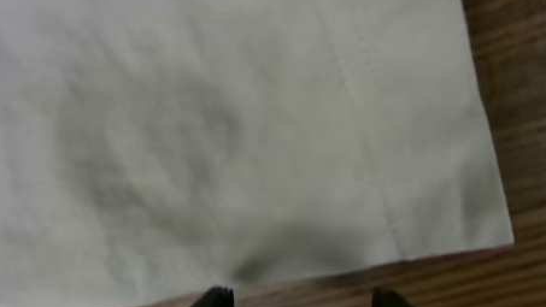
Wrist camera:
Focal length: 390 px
Relative to the camera, point (x=58, y=78) sits at a depth of 10cm.
Point (x=30, y=151) is at a depth of 11cm.
Seen from the camera, point (x=541, y=232) lies at a depth of 9cm.
The estimated depth of point (x=480, y=302) from the camera is 10cm.
